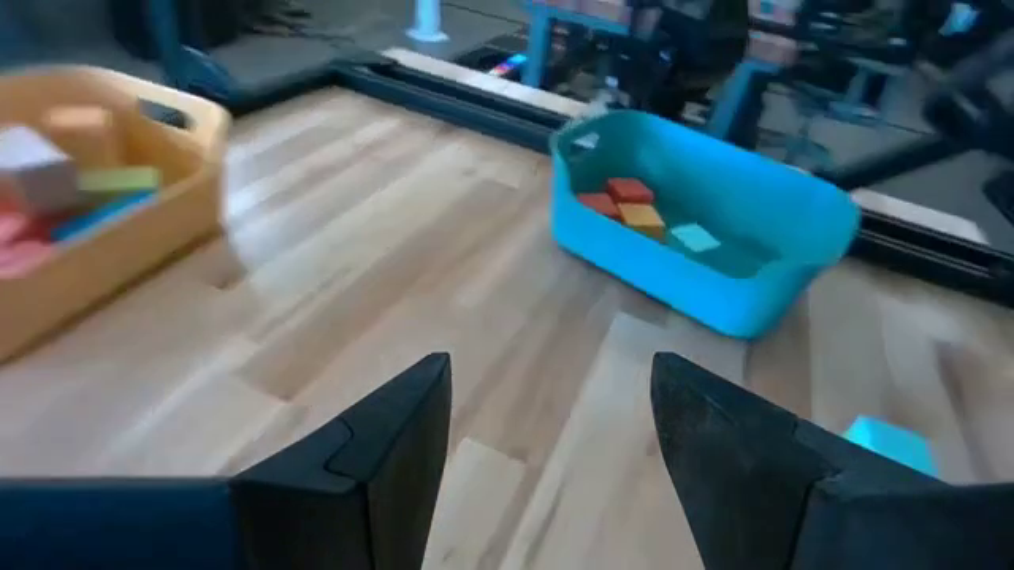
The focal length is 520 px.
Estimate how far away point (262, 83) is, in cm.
53.7
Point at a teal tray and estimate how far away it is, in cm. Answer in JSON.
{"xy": [780, 219], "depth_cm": 41.5}
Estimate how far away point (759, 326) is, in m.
0.339
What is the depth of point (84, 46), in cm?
268.1
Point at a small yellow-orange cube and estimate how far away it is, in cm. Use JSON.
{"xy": [639, 214], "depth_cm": 40.9}
